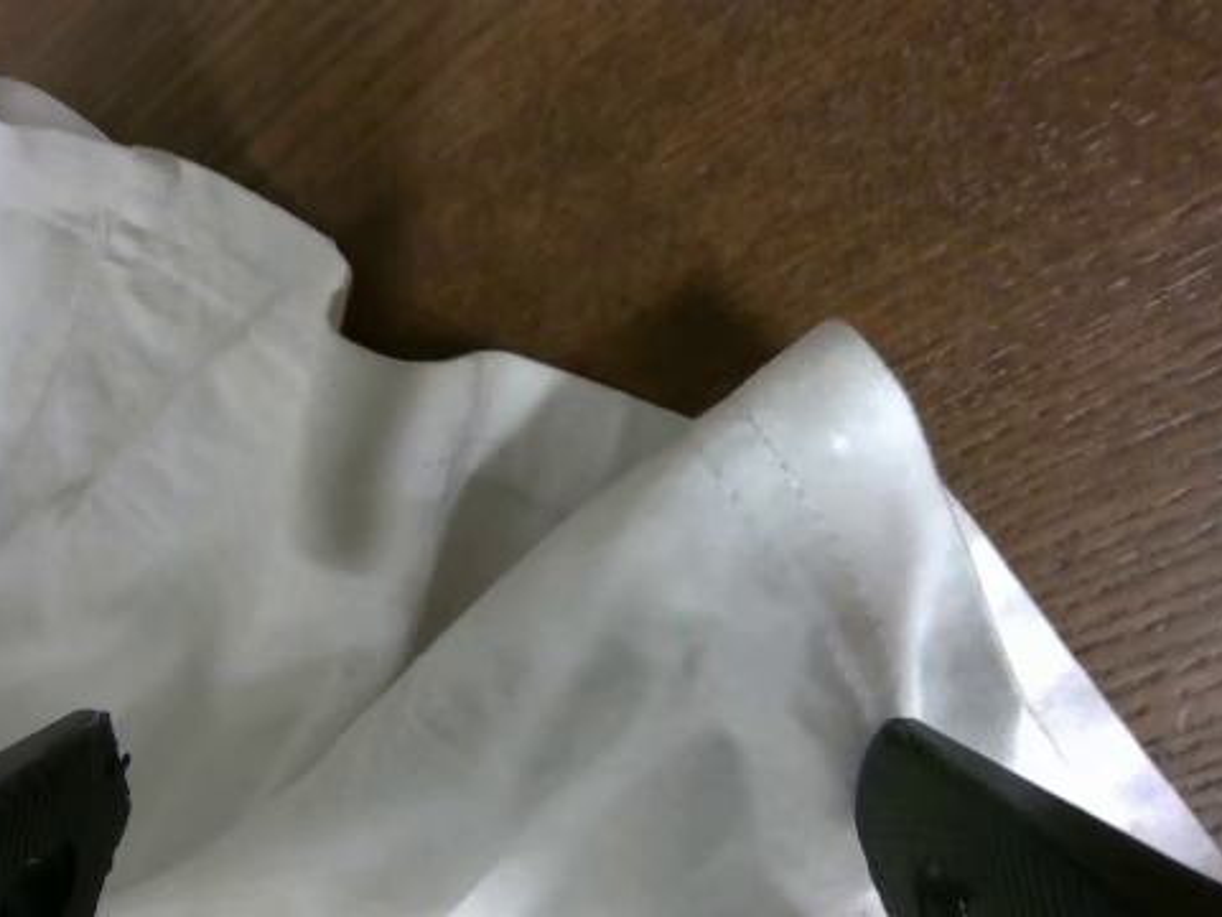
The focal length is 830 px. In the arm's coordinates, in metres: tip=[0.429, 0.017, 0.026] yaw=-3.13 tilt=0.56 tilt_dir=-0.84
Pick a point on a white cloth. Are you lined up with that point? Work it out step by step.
White cloth: pixel (156, 513)
Spot straight below the gripper: (557, 697)
Error right in the image ≈ -0.081 m
Error up in the image ≈ 0.022 m
Image right, in the arm's axes = (cos(yaw), sin(yaw)) = (cos(-3.13), sin(-3.13)) = (-1.000, -0.012)
Image up, in the arm's axes = (-sin(yaw), cos(yaw)) = (0.012, -1.000)
Move = error right × image right + error up × image up = -0.081 × (-1.000, -0.012) + 0.022 × (0.012, -1.000) = (0.081, -0.021) m
New position = tip + move = (0.429, 0.017) + (0.081, -0.021) = (0.510, -0.004) m
Distance to move = √(0.081² + (-0.021)²) = 0.084 m
Lined up (within 0.02 m)? 0.084 ≥ 0.02, so no
